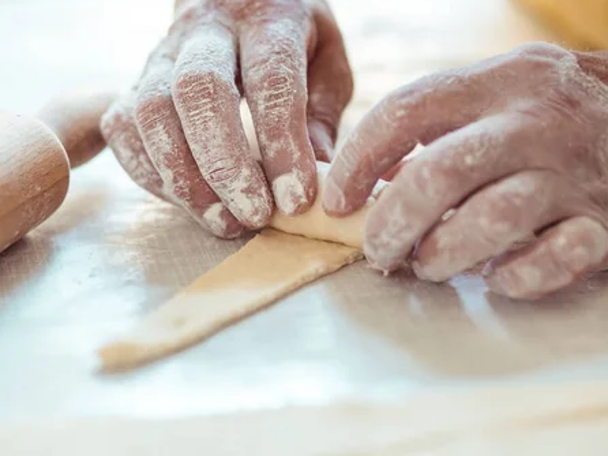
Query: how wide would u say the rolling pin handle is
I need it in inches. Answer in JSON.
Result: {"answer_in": 1.3}
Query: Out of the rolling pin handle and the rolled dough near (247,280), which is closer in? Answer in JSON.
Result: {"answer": "rolled dough"}
